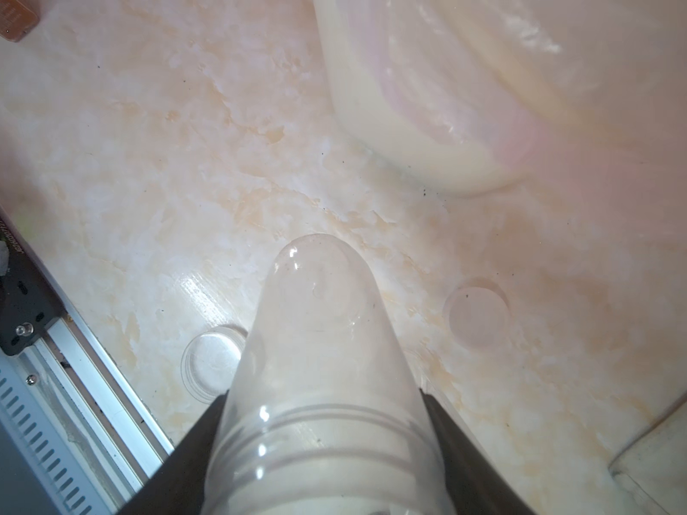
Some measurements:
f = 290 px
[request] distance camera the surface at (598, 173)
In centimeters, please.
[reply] 29.2
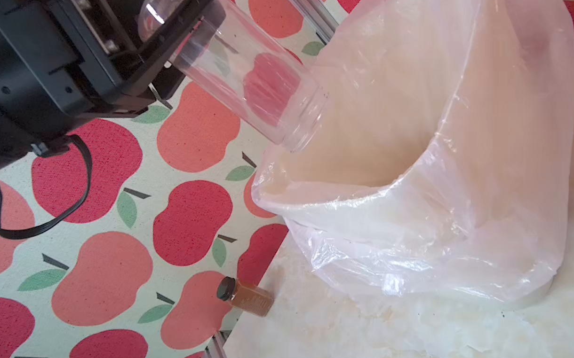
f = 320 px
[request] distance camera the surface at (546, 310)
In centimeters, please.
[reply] 27.5
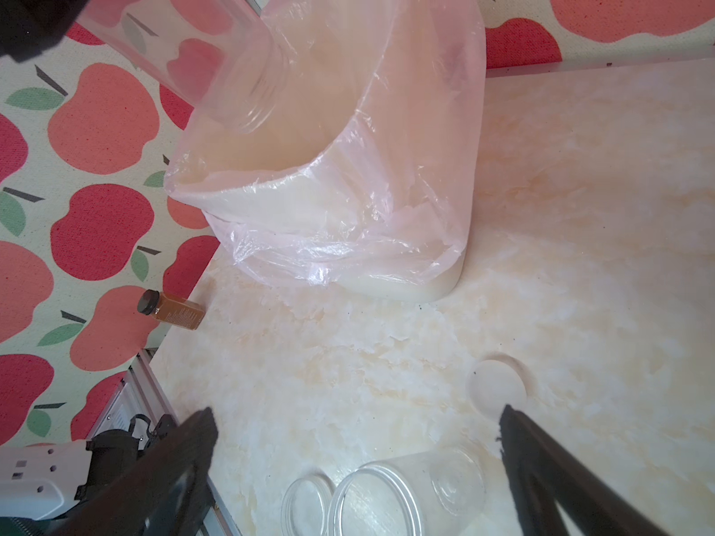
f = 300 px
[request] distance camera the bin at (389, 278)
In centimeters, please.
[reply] 23.4
